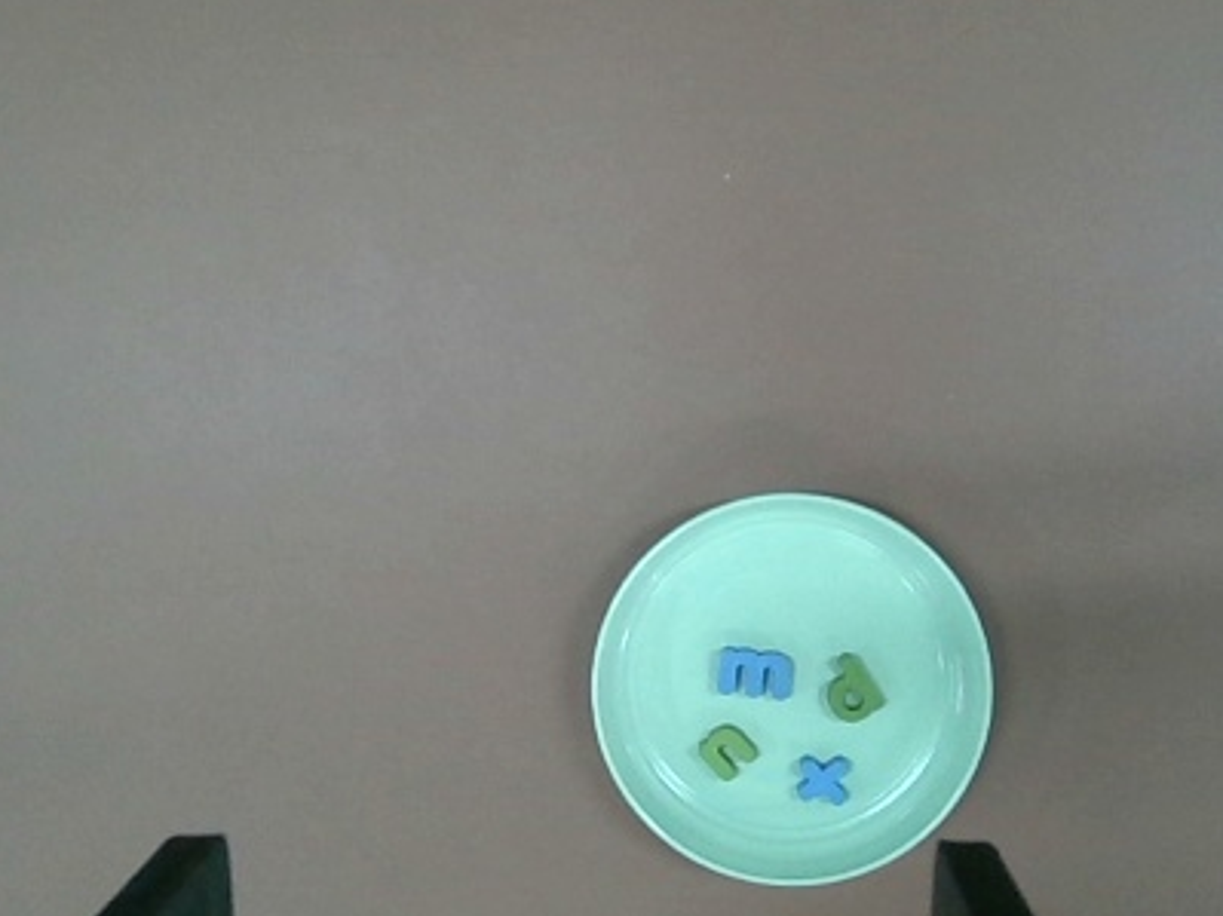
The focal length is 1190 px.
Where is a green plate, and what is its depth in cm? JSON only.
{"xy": [792, 675], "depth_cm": 61.5}
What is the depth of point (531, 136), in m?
0.61
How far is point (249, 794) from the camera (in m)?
0.64
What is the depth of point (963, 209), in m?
0.60
